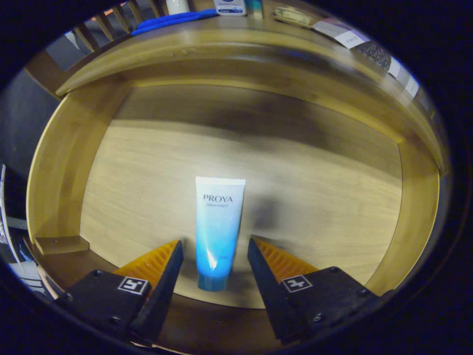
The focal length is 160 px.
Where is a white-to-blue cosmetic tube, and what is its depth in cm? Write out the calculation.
Pixel: (218, 231)
Endpoints: (195, 233), (238, 236)
Span in the image = √((238 − 195)² + (236 − 233)²) = 43 px
Real span ≈ 4.0 cm
Depth = focal length × real span ÷ span in the image = 160 × 4.0 ÷ 43 = 14.9 cm
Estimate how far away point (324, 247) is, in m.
0.14
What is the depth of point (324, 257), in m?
0.13
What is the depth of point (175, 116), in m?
0.18
